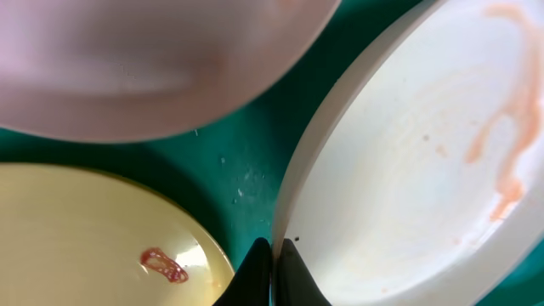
<question>Is the yellow plate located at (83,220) beyond where the jaws end up after a 0.06 m advance along their pointing direction? Format: JSON</question>
<answer>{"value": false}</answer>
<question>Before grasping the yellow plate, should you move the gripper right? Format: JSON</question>
<answer>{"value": false}</answer>
